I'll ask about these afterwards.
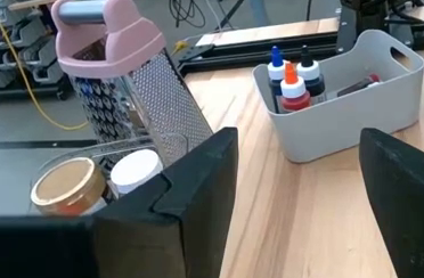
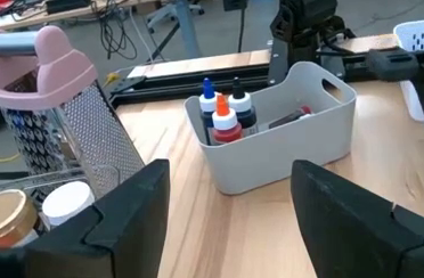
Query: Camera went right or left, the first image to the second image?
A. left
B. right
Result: B.
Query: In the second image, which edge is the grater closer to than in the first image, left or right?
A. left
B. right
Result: A.
